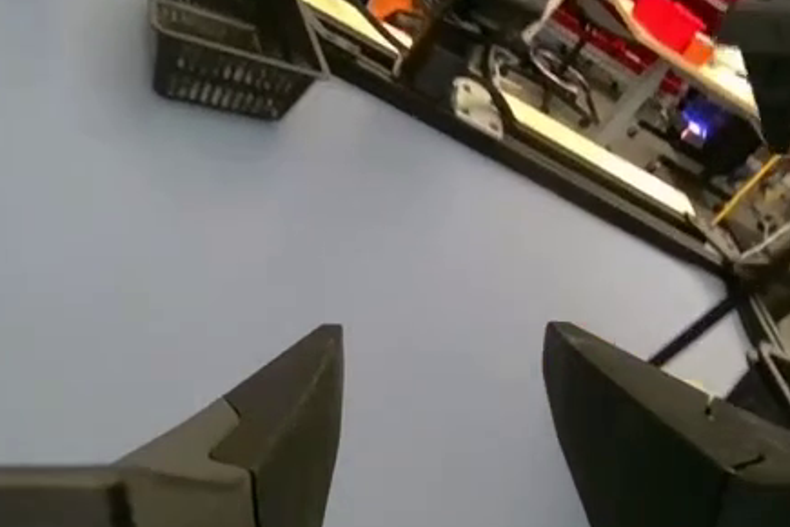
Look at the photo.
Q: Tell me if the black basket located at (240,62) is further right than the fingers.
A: no
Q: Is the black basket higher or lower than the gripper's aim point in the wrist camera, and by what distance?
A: 3.6cm up
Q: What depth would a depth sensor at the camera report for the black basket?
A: approximately 36.4cm
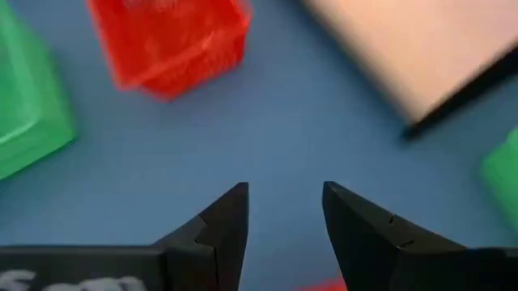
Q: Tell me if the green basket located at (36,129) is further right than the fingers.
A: no
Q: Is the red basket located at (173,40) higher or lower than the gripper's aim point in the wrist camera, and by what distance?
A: 6.6cm up
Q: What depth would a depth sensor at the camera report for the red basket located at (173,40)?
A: approximately 27.1cm
